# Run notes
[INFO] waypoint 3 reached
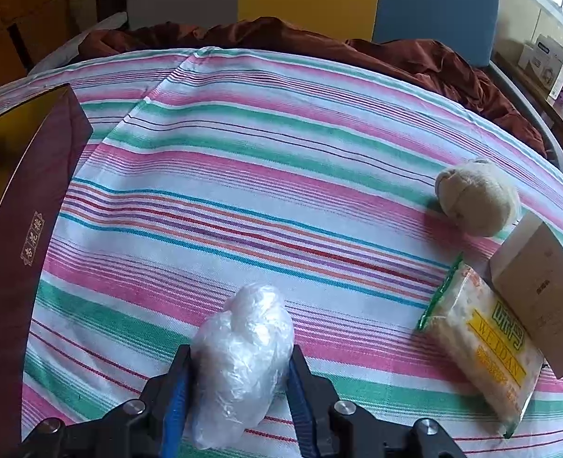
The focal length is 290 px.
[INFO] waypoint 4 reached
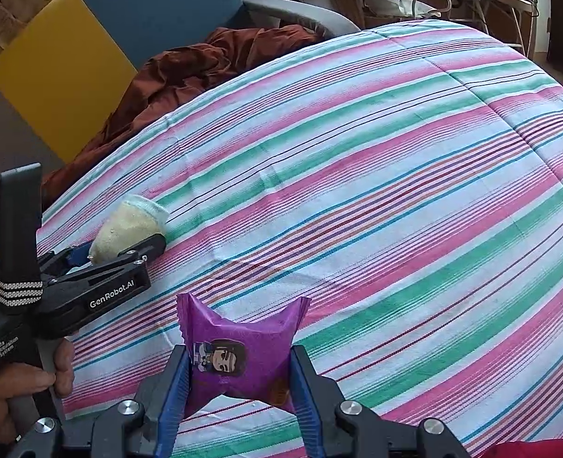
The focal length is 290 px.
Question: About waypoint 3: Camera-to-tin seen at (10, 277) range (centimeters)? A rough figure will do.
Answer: 10

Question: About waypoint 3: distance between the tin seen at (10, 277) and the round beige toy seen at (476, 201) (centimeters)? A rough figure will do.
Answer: 28

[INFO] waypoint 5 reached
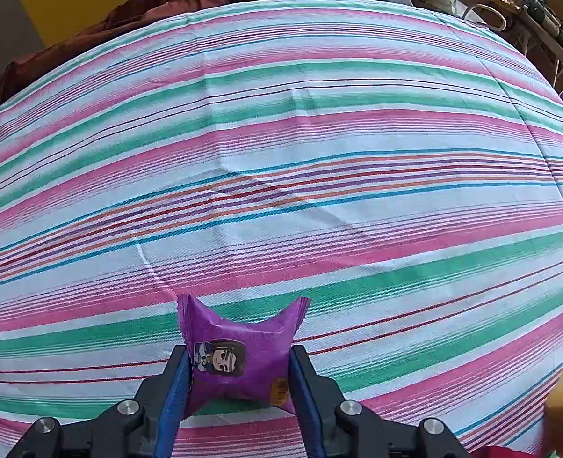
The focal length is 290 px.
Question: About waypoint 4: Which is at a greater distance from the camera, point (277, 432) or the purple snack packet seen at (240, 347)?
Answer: point (277, 432)

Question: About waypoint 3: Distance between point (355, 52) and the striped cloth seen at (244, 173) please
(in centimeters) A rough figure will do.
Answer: 27

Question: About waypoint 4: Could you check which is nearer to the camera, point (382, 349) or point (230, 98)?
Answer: point (382, 349)

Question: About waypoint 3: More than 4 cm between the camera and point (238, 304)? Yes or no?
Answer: yes

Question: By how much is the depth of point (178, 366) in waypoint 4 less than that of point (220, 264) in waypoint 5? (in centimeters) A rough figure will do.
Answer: 6

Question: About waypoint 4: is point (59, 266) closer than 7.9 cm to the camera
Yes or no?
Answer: no

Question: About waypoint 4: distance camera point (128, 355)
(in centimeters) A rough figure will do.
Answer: 19

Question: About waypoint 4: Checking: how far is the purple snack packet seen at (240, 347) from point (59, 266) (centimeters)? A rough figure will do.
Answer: 20

